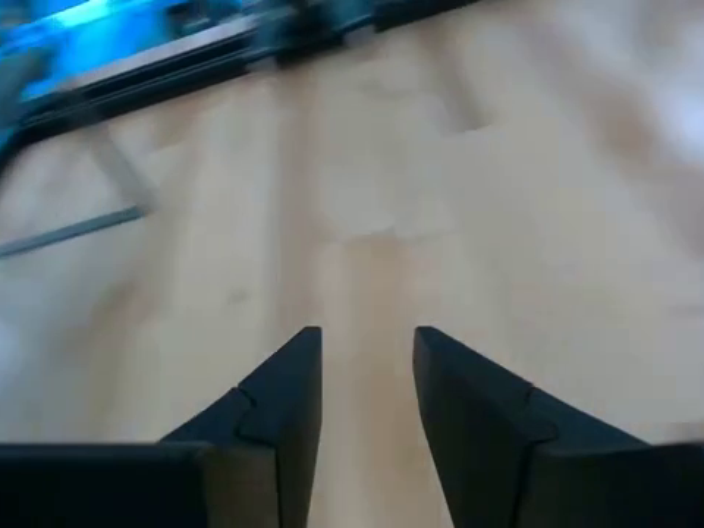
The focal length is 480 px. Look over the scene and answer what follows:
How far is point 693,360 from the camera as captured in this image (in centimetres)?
20.5

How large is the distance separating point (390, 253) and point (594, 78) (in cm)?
21.2

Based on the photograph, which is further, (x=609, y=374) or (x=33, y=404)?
(x=33, y=404)

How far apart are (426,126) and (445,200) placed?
0.09 meters

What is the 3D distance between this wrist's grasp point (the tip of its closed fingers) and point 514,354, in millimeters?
138

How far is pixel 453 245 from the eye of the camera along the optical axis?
0.28 meters

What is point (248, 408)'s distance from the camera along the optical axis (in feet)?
0.22

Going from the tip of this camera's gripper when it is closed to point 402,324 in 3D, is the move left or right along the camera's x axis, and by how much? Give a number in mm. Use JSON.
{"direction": "right", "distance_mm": 22}

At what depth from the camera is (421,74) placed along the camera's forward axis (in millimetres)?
425

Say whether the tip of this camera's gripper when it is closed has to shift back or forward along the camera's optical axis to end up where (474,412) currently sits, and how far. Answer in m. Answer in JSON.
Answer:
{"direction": "back", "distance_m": 0.035}

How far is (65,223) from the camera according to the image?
411mm

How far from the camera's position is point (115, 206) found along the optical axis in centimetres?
40.6

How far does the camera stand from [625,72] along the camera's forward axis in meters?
0.35

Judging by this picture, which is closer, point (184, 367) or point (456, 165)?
point (184, 367)

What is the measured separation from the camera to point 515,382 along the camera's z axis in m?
0.08

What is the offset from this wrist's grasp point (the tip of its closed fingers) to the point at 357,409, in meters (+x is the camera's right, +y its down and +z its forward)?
(-0.002, 0.050, 0.117)

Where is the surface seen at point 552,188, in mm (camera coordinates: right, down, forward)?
(120, -45, 292)

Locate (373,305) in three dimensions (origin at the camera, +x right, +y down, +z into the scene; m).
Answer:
(0.011, 0.023, 0.266)

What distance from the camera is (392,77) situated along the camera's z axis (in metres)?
0.43

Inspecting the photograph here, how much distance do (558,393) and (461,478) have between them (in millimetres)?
149

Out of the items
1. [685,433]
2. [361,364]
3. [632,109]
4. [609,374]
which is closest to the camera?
[685,433]

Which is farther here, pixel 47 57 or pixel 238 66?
pixel 238 66

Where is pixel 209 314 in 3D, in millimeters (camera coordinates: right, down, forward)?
(-90, 32, 293)

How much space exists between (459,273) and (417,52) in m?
0.28

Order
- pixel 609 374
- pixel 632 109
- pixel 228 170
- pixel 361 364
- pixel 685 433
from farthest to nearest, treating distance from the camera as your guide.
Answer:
pixel 228 170 > pixel 632 109 > pixel 361 364 > pixel 609 374 > pixel 685 433

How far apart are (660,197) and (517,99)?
0.14 metres

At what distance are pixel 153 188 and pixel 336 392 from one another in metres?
0.28
